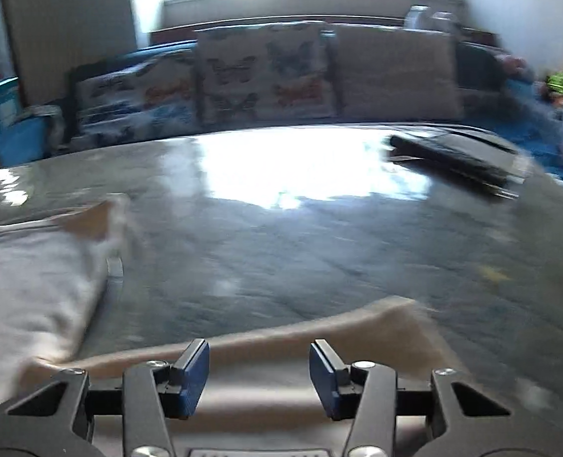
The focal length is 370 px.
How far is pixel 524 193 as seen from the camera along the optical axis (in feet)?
1.178

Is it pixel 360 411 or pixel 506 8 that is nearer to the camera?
pixel 360 411

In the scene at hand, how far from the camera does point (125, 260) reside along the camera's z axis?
289mm

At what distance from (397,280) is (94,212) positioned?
0.279 m

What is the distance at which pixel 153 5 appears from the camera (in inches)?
74.58

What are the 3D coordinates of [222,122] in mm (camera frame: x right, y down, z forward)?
(-261, -486, 1631)

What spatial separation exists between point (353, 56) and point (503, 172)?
1423 millimetres

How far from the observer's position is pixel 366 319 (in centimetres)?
19.6

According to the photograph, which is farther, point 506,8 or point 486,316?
point 506,8

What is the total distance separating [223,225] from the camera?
1.067ft

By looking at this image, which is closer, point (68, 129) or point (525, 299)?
point (525, 299)

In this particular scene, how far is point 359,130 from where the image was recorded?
51.6 centimetres

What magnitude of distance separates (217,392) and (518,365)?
18.2cm

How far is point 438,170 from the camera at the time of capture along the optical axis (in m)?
0.404

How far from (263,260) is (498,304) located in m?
0.178

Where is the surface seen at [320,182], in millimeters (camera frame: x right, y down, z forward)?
(41, -48, 384)

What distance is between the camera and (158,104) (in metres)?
1.582
